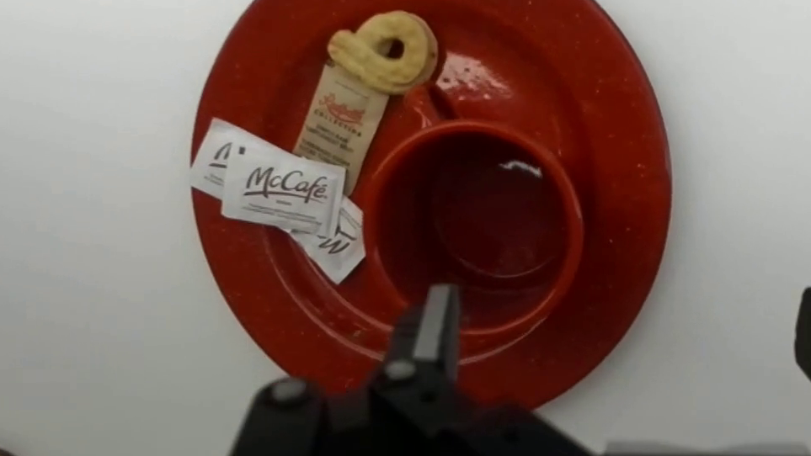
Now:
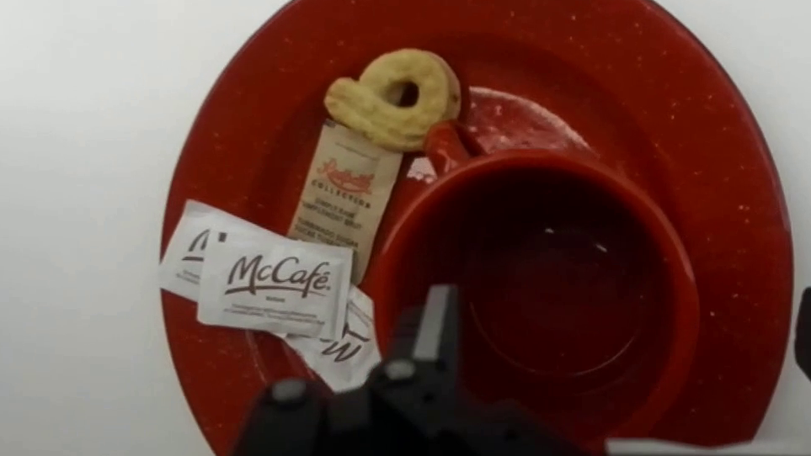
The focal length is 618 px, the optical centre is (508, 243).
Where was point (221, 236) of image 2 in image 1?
[241, 150]
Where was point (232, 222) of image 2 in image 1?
[249, 139]
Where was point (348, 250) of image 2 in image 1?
[341, 168]
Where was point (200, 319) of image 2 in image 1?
[223, 213]
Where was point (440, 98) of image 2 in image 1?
[420, 55]
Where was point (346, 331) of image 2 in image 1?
[338, 231]
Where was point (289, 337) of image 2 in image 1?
[293, 232]
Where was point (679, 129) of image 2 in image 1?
[600, 100]
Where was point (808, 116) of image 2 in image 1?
[699, 98]
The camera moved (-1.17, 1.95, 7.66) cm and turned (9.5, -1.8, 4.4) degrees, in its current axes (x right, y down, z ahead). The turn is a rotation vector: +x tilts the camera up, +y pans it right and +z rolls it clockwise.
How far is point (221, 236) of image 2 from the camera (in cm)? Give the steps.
Match in image 1: (241, 150)
Lens distortion: small
Corrected for the turn = (241, 150) rotated by (-9.5, 1.8, -4.4) degrees = (264, 273)
Disparity in x = 264 - 221 = 43 px
Pixels from centre = 264 - 508 = -244 px
Depth = (focal length * move right - pixels from centre * move ahead) / disparity = (618 * (-1.17) - (-244) * 7.66) / 43 = (-723.06 - (-1869.04)) / 43 = 1145.98 / 43 = 26.7 cm
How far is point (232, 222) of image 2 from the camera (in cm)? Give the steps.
Match in image 1: (249, 139)
Lens distortion: small
Corrected for the turn = (249, 139) rotated by (-9.5, 1.8, -4.4) degrees = (271, 262)
Disparity in y = 262 - 222 = 40 px
Pixels from centre = 262 - 243 = 19 px
Depth = (focal length * move down - pixels from centre * move ahead) / disparity = (618 * 1.95 - 19 * 7.66) / 40 = (1205.1 - 145.54) / 40 = 1059.56 / 40 = 26.5 cm
